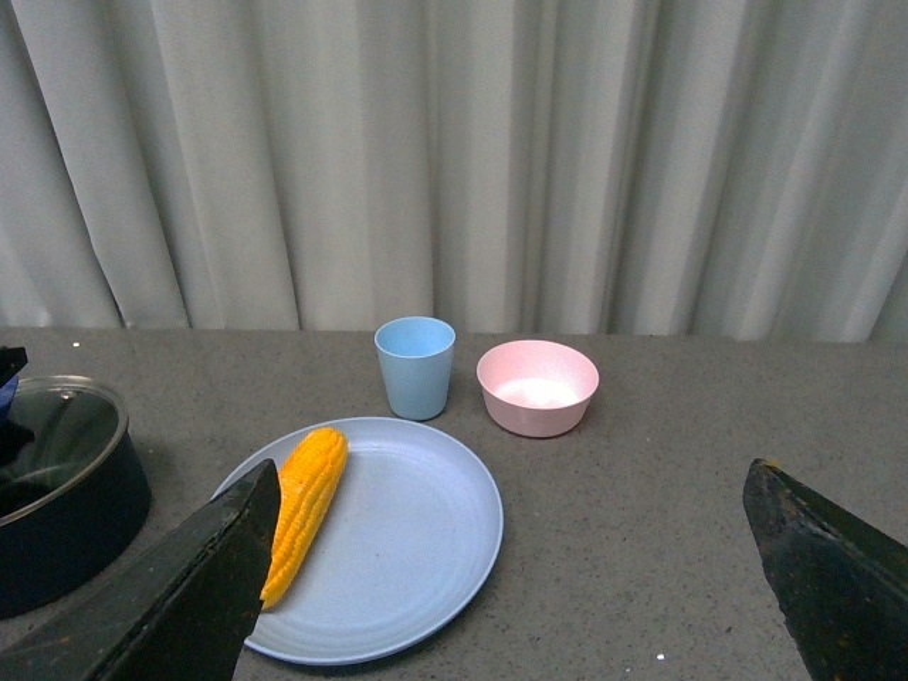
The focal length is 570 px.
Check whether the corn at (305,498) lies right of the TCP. No.
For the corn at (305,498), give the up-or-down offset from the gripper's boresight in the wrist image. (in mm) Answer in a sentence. The corn at (305,498) is 233 millimeters down.
